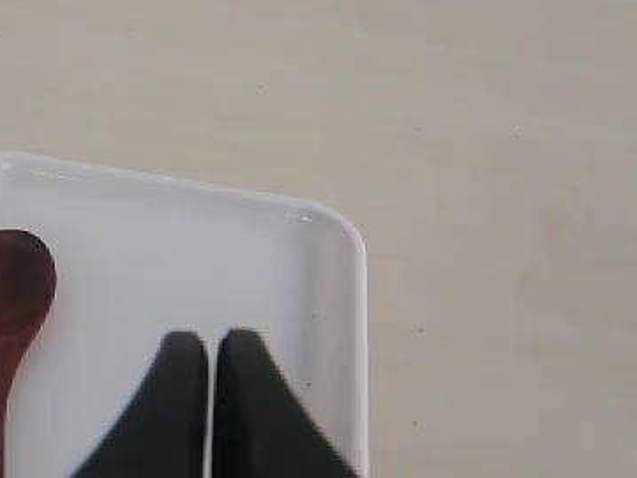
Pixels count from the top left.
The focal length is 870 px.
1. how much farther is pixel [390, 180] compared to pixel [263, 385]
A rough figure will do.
35 centimetres
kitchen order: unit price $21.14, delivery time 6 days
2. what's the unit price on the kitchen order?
the unit price is $21.14.
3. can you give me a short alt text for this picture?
gripper over a white tray holding a dark spoon
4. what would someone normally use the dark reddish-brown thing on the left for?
it looks like a spoon, so it's normally used for stirring or scooping food.
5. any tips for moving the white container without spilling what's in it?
keep it level and lift slowly
